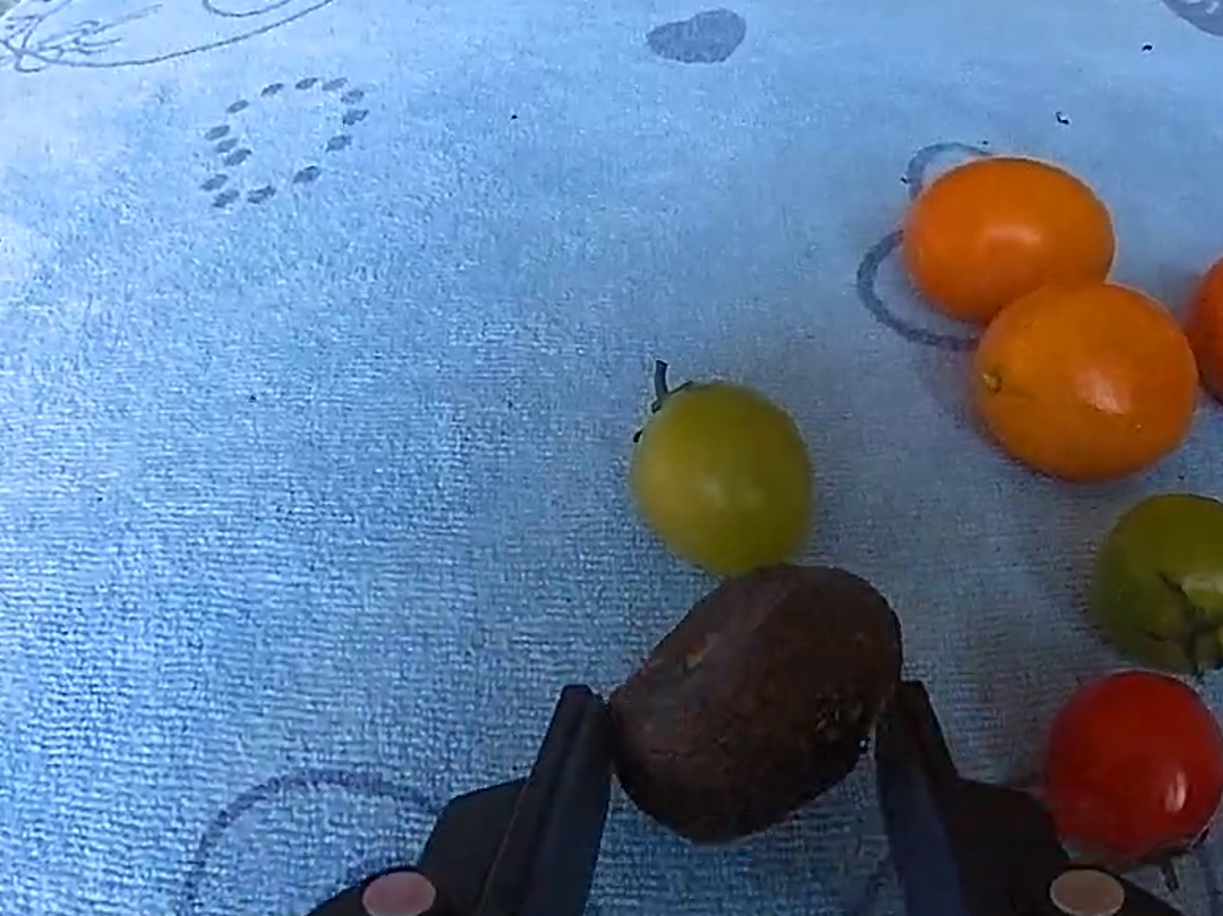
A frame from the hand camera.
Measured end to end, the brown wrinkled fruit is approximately 4 cm.
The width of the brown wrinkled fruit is 3 cm.
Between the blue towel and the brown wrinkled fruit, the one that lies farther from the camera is the blue towel.
